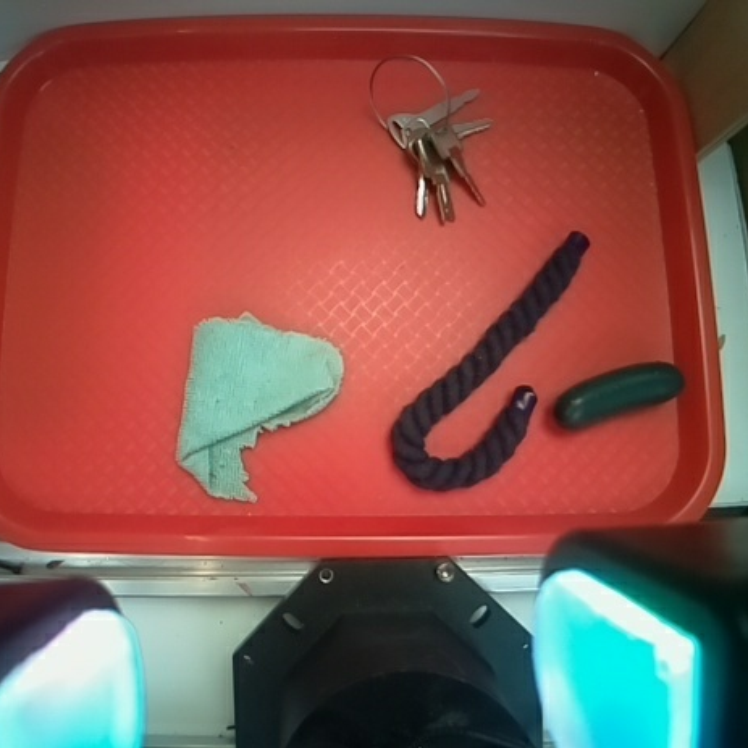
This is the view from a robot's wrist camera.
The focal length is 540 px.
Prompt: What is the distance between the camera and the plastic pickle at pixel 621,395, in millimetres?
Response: 284 mm

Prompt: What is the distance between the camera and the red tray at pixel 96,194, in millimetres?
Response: 307 mm

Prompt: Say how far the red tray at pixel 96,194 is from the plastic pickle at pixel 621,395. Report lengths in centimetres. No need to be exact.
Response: 32 cm

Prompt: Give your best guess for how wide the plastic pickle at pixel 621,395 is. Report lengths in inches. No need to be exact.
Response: 1 in

